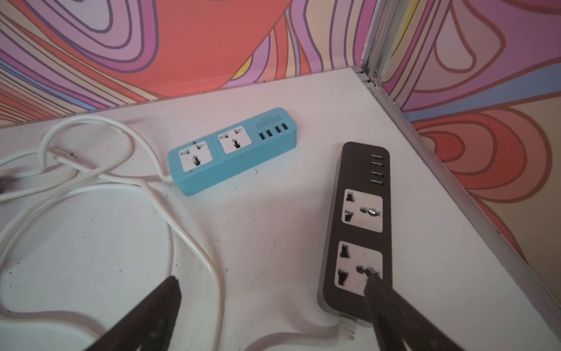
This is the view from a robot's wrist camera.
L/R of the black power strip at 358,225 w.r.t. gripper ... right
the black power strip at 358,225 depth value (mm) ... 184
